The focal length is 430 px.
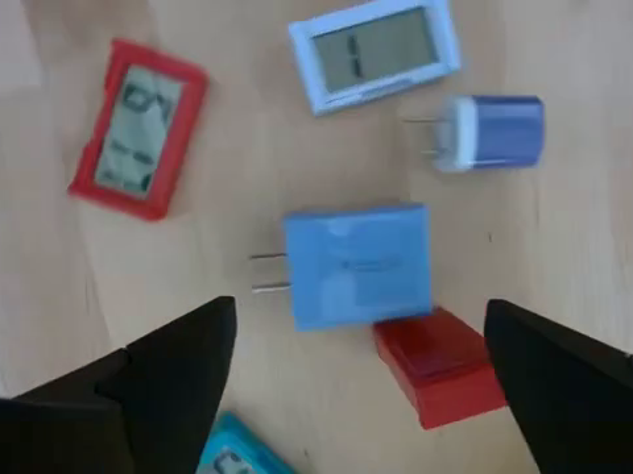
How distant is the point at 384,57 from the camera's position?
0.169 metres

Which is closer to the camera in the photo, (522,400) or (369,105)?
(522,400)

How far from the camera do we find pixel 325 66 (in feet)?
0.551

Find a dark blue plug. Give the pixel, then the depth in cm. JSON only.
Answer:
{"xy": [493, 132], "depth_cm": 15.9}

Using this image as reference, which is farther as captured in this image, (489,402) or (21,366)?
(21,366)

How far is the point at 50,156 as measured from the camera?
17.6cm

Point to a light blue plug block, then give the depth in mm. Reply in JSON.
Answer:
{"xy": [354, 263], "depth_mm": 161}

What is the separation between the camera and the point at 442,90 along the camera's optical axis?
18.7 centimetres

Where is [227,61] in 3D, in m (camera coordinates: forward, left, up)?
(0.178, 0.037, 0.073)

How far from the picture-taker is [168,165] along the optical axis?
167mm

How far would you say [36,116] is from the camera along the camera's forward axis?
174 mm

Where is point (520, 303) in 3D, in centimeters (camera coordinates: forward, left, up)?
(20.1, -9.7, -3.2)

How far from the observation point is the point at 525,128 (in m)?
0.160

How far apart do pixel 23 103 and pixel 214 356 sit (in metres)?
0.150

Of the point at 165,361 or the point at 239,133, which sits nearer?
the point at 165,361

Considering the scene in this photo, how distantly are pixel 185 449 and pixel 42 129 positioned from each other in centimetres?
15.4

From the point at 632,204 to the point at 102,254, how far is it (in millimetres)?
243

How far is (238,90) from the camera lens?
18.0 centimetres

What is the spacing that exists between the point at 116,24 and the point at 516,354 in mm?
186

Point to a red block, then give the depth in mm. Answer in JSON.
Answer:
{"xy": [439, 369], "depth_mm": 142}
